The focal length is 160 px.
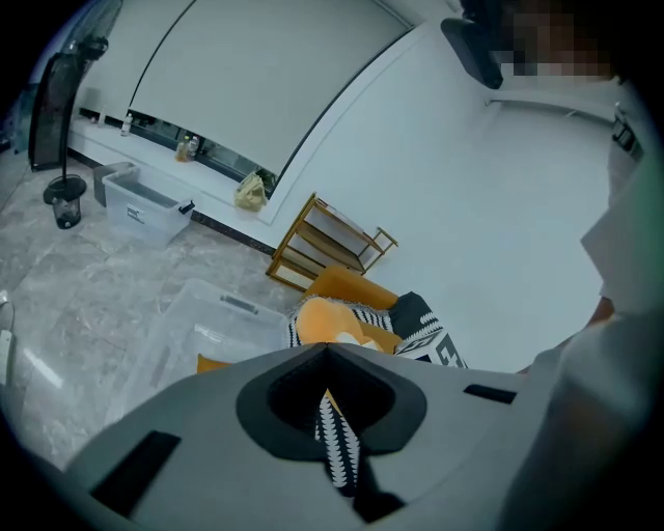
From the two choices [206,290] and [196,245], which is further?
[196,245]

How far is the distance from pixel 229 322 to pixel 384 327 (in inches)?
34.79

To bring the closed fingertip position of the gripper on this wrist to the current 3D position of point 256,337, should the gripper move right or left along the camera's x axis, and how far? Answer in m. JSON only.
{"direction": "left", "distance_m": 0.378}

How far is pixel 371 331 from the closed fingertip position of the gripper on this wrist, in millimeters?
585

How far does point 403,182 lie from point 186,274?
5.582ft

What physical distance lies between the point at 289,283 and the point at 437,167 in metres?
1.638

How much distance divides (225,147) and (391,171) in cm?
133.2

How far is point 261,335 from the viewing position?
0.701m

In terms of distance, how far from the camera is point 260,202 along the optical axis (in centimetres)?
107.2

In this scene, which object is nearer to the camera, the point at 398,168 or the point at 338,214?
the point at 338,214

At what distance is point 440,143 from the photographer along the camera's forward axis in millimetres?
978

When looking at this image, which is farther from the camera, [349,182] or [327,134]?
[349,182]

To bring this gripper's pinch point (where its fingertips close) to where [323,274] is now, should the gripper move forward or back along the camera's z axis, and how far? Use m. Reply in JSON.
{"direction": "forward", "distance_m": 0.663}

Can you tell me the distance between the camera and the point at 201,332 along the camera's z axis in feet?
1.934

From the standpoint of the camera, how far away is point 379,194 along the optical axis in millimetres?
1208

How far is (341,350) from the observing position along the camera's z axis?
0.307 feet

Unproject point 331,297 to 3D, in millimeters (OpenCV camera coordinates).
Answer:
(6, 165, 812)

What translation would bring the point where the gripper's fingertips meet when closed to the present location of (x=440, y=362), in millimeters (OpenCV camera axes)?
(102, 43, 13)

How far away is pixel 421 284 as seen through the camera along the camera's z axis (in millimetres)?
1014

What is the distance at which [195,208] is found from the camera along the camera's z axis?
3.211ft

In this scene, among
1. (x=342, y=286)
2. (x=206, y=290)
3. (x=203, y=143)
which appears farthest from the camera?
(x=203, y=143)

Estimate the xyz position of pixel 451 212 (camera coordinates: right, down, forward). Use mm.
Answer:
(931, -413, 991)

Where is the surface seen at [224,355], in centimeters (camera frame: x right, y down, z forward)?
(-49.0, 41.6, 58.8)

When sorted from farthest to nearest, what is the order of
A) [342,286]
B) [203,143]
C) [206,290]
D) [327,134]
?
[203,143] > [327,134] > [342,286] > [206,290]

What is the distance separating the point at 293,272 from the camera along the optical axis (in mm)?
1162

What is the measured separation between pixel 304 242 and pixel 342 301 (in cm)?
72.5

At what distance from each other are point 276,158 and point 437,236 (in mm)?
1380
